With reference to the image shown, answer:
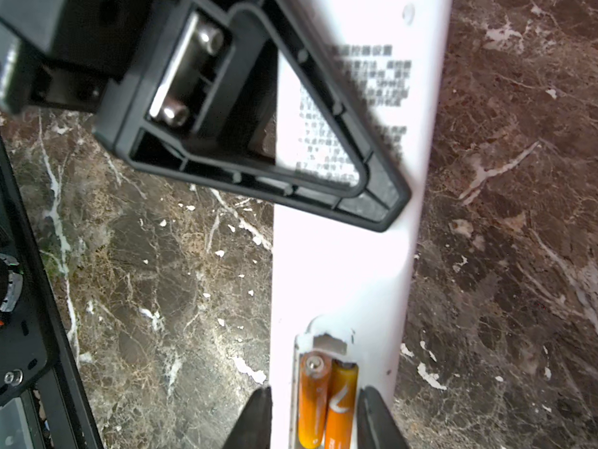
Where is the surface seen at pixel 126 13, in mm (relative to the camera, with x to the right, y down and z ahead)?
(-41, -48, 79)

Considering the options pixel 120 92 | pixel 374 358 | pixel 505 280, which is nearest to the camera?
pixel 120 92

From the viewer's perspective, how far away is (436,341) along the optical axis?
22.6 cm

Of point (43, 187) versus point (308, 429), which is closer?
point (308, 429)

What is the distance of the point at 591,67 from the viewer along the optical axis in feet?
0.79

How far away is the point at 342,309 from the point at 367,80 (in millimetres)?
68

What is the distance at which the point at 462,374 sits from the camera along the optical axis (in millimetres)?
217

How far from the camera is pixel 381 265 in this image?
0.10 m

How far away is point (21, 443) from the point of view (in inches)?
11.78

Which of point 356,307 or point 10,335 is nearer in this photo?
point 356,307

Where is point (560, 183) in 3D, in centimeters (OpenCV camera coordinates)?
(18.9, -2.8, 22.7)

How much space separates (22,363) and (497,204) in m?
0.43

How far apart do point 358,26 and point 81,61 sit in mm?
71

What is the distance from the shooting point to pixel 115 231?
332mm

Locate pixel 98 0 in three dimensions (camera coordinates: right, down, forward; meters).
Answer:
(-0.044, -0.047, 0.073)

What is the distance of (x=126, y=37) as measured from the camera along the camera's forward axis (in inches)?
3.25

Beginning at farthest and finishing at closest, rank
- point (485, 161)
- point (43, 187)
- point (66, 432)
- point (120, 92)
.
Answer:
1. point (43, 187)
2. point (66, 432)
3. point (485, 161)
4. point (120, 92)

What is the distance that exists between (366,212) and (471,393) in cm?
18.7

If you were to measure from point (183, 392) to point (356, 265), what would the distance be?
231mm

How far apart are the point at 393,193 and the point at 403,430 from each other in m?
0.19

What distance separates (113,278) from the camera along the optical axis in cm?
31.9

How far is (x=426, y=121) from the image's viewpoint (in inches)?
3.57

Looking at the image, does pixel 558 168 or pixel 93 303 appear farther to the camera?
pixel 93 303
